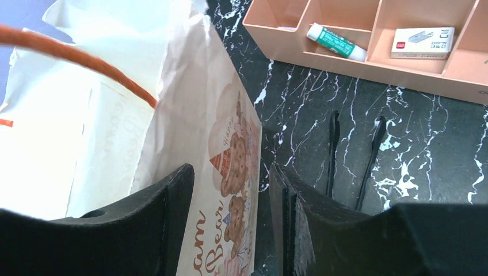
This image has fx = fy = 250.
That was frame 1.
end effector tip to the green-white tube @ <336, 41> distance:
9.7 in
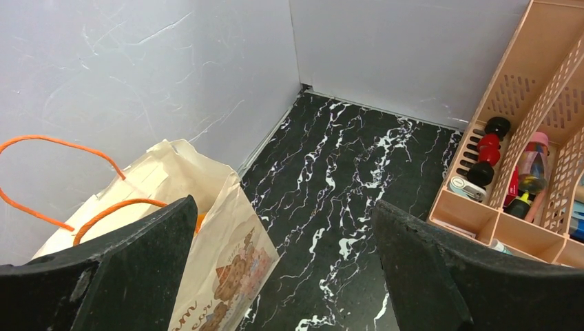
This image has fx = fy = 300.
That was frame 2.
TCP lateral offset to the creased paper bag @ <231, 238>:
2.5 in to the left
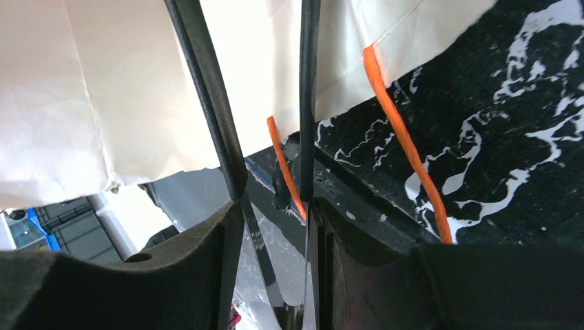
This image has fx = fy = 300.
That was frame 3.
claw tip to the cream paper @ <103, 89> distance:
4.0 in
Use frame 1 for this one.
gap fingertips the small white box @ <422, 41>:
10.9 in
